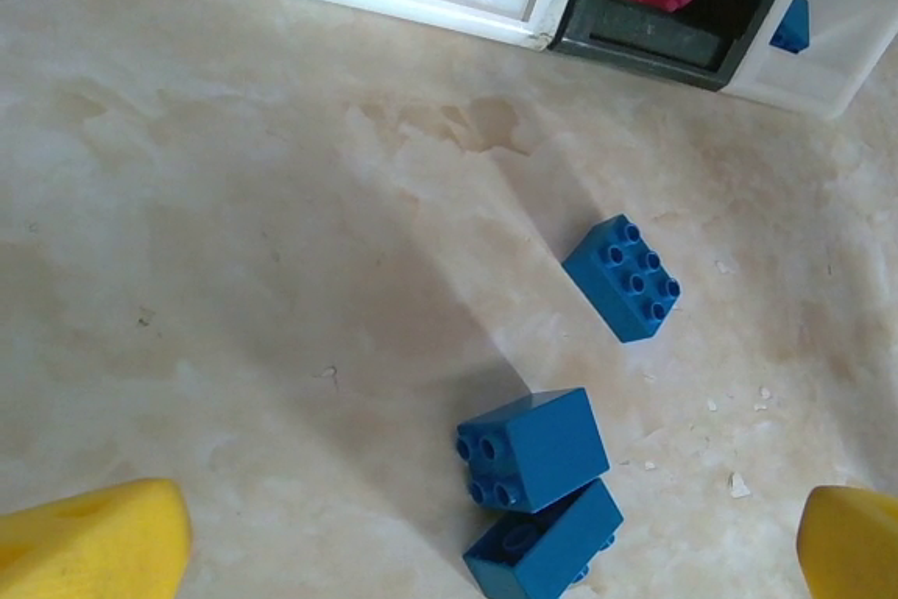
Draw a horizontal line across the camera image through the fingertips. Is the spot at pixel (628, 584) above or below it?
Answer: below
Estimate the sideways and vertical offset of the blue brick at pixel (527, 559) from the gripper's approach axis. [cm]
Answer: right by 1.1 centimetres / down by 9.1 centimetres
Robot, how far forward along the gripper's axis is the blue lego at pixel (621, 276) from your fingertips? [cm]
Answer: 17.1 centimetres
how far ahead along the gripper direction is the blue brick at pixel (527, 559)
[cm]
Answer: 6.9 centimetres
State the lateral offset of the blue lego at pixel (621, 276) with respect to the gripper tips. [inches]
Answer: right by 2.2 inches
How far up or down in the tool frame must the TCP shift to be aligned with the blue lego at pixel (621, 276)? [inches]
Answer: down by 1.5 inches
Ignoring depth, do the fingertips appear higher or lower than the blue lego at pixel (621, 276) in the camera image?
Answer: lower
